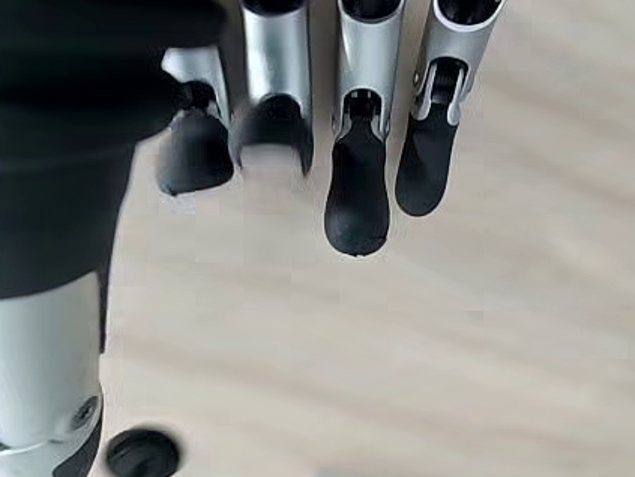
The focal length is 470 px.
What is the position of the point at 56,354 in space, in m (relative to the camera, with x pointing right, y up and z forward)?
(-0.037, -0.016, 0.064)

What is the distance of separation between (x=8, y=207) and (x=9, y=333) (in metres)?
0.018

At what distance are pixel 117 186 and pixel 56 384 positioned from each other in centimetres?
3.1

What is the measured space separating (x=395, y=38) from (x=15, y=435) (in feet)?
0.414

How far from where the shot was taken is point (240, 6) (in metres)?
0.125

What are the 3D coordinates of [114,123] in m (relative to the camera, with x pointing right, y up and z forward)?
(-0.024, 0.013, 0.052)

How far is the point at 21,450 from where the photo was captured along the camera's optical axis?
7.0 centimetres

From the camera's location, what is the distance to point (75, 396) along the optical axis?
71 millimetres

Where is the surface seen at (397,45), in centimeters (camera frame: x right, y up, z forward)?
(2.2, 5.5, 13.5)

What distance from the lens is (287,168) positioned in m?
0.131

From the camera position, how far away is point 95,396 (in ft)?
0.252

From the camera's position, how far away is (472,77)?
14.5 centimetres

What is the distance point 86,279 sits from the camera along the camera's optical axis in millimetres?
64

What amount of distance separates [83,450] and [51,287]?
0.039 metres

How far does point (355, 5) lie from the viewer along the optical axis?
123mm

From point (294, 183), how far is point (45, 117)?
0.374 feet

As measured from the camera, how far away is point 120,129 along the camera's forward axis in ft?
0.175
